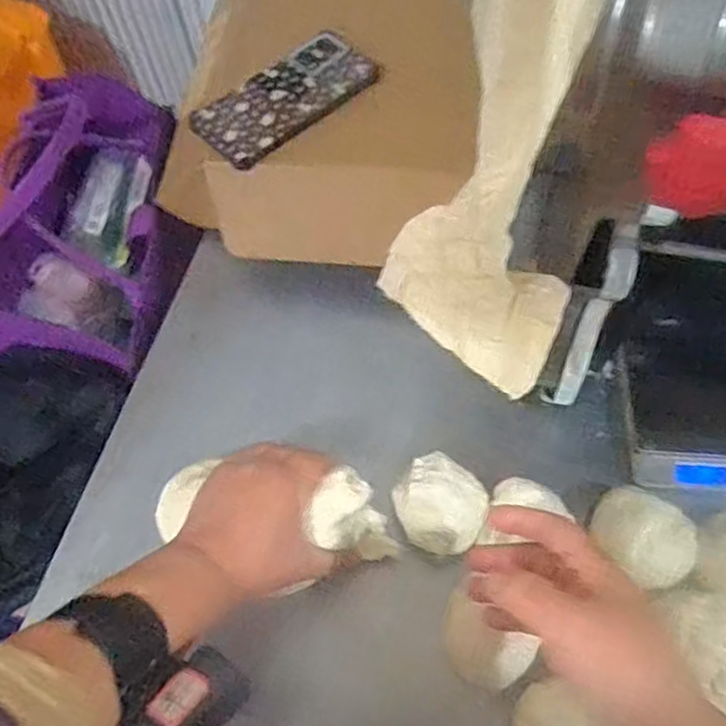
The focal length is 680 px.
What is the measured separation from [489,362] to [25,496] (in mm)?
470

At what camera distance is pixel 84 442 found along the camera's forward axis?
65.1cm

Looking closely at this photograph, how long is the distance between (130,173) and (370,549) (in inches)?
22.17

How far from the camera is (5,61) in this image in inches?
36.05

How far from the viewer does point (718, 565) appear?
462 millimetres

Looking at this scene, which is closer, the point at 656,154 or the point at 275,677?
the point at 656,154

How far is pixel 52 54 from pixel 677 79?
0.96m

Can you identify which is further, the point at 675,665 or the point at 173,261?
the point at 173,261

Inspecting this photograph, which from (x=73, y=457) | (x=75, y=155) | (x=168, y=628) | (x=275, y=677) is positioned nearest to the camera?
(x=168, y=628)

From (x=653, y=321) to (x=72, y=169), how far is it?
2.106 feet

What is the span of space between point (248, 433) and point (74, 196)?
0.41m

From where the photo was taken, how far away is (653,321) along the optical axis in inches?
23.31

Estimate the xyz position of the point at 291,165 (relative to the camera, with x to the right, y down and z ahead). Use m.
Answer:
(-0.063, -0.175, 0.600)

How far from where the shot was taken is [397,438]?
570 mm

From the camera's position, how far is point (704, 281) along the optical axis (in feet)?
1.90

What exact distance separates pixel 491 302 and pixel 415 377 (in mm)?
154

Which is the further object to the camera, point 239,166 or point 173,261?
point 173,261

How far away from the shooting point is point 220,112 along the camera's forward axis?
60.9 centimetres

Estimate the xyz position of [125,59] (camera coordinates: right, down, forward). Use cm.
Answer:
(-37.1, -47.3, 105.3)

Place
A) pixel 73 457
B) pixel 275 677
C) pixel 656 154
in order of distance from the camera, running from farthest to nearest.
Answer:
pixel 73 457 > pixel 275 677 > pixel 656 154

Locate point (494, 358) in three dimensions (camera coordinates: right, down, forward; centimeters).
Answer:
(8.9, -0.3, 45.5)

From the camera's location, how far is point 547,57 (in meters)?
0.29

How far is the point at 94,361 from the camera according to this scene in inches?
25.94
